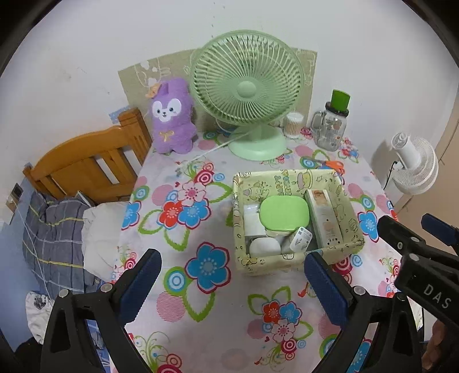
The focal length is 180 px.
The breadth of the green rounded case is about nine centimetres.
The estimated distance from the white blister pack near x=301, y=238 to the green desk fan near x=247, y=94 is twenty-six centimetres.
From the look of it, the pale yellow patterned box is twenty centimetres from the camera.
